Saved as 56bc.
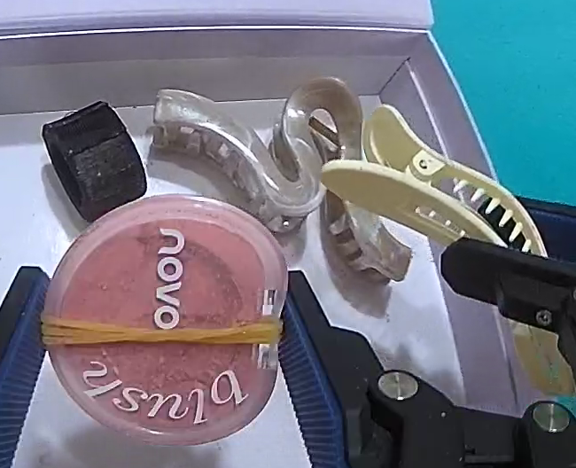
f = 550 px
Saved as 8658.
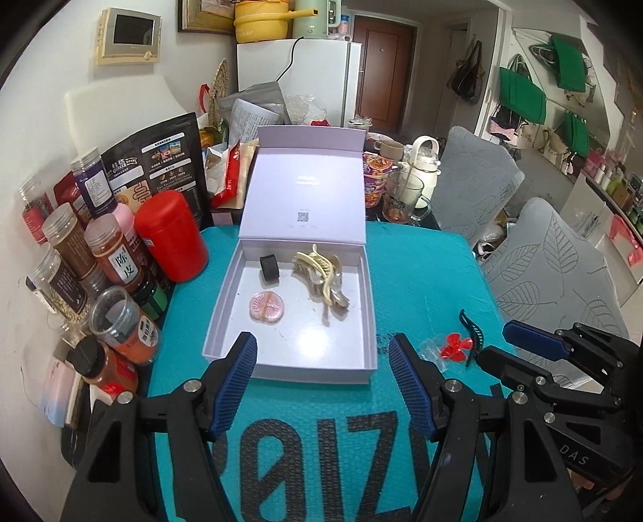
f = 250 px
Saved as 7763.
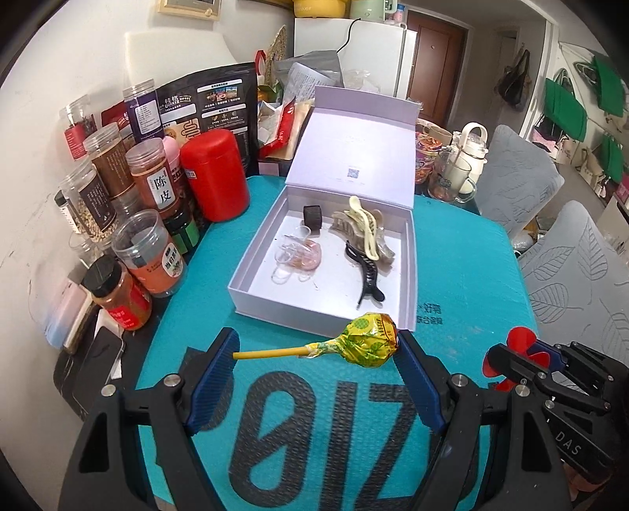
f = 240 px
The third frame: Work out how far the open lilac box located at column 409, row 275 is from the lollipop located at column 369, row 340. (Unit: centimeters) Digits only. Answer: 24.5
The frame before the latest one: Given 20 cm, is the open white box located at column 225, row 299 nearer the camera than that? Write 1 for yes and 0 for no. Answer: 0
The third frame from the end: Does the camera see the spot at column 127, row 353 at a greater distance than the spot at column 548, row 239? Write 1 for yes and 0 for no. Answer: 0
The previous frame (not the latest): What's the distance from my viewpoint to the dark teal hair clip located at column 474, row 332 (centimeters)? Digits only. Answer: 35.7
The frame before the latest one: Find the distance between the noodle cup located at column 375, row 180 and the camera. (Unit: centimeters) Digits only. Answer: 54.0
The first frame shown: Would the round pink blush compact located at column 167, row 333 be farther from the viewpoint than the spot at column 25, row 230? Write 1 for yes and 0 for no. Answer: 0
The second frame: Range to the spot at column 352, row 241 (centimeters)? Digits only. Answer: 42.0
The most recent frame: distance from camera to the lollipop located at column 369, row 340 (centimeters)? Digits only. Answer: 9.9
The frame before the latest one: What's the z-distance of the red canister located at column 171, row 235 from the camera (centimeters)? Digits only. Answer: 34.7
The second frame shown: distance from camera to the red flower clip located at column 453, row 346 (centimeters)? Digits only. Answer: 33.3
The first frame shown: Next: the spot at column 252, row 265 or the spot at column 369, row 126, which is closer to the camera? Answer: spot at column 252, row 265
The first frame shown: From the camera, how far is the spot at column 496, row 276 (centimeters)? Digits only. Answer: 15.1
